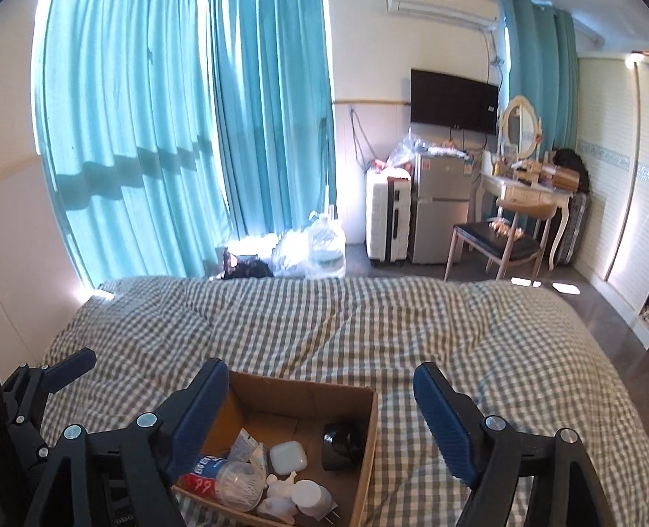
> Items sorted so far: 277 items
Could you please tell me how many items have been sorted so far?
So far, 277 items have been sorted.
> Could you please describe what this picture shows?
A bedroom is seen from over a bed, with an open cardboard box of small items between dark gripper jaws, and curtains, a suitcase, a small fridge, a wall-mounted TV and a dressing table in the background.
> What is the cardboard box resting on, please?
A bed
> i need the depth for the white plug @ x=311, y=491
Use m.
Approximately 0.23 m.
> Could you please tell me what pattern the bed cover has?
A checked pattern
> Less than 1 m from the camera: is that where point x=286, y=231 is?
no
